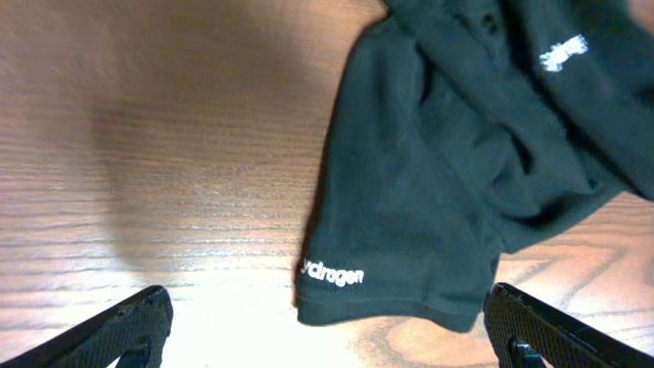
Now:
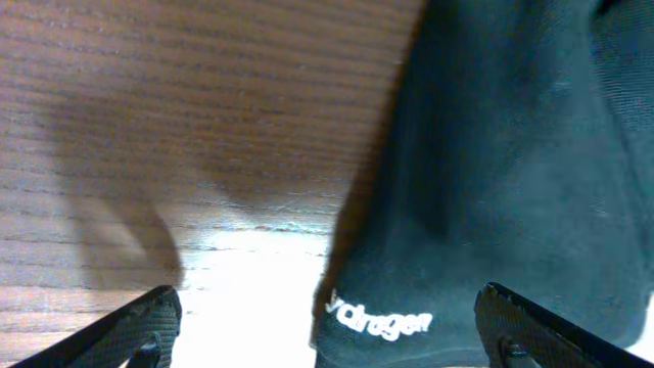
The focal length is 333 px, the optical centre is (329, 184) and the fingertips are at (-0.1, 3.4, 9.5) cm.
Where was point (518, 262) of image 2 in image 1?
[407, 235]
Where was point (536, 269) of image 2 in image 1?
[419, 239]
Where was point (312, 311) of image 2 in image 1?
[292, 280]
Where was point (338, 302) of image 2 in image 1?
[308, 263]
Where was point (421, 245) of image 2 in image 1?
[350, 230]
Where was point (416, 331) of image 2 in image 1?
[355, 282]
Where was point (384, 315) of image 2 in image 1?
[335, 269]
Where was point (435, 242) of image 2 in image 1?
[358, 228]
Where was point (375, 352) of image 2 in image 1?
[332, 293]
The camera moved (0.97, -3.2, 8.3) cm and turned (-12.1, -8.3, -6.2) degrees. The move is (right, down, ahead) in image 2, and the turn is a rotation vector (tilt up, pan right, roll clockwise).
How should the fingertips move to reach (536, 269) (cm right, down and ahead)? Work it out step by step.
In image 1: (419, 239)
Lens distortion: small
With the camera's turn undone = (419, 239) rotated by (12.1, 8.3, 6.2) degrees = (468, 182)
Parallax in y = 182 - 269 = -87 px
Pixels from centre = 182 - 184 = -2 px
Depth = (focal length · move down - pixels from centre · move ahead) / parallax = (333 · (-3.2) - (-2) · 8.3) / (-87) = (-1065.6 - (-16.6)) / (-87) = -1049 / (-87) = 12.1 cm
Right of the camera = (x - centre x) · depth / focal length = (536 - 329) · 12.1 / 333 = 7.5 cm
Down from the camera = (y - centre y) · depth / focal length = (269 - 184) · 12.1 / 333 = 3.1 cm
From the fingertips = (right, down, depth) - fingertips = (7.5, 3.1, 12.1) - (-0.1, 3.4, 9.5) = (7.6, -0.3, 2.6) cm
Would the fingertips close on that exact spot? no
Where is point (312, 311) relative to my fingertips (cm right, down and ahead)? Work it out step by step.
In image 1: (292, 280)
Lens distortion: small
With the camera's turn undone = (292, 280) rotated by (12.1, 8.3, 6.2) degrees = (335, 205)
Parallax in y = 205 - 311 = -106 px
Pixels from centre = 205 - 184 = 21 px
Depth = (focal length · move down - pixels from centre · move ahead) / parallax = (333 · (-3.2) - 21 · 8.3) / (-106) = (-1065.6 - 174.3) / (-106) = -1239.9 / (-106) = 11.7 cm
Right of the camera = (x - centre x) · depth / focal length = (312 - 329) · 11.7 / 333 = -0.6 cm
Down from the camera = (y - centre y) · depth / focal length = (311 - 184) · 11.7 / 333 = 4.5 cm
From the fingertips = (right, down, depth) - fingertips = (-0.6, 4.5, 11.7) - (-0.1, 3.4, 9.5) = (-0.5, 1.1, 2.2) cm
Would the fingertips close on that exact spot? no
